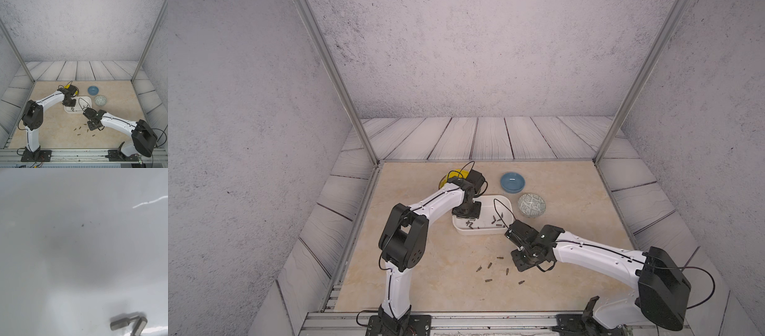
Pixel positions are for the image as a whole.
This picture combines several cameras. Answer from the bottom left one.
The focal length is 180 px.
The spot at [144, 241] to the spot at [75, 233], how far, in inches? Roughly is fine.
Close to 2 inches.
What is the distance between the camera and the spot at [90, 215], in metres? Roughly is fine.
0.13 metres or so.
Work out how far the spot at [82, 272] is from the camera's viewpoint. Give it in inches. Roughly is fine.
It's about 5 inches away.
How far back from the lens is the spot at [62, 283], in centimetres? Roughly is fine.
14 centimetres or so.
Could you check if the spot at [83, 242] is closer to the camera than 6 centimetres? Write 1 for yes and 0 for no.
0
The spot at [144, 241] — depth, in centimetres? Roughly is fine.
About 12 centimetres from the camera.
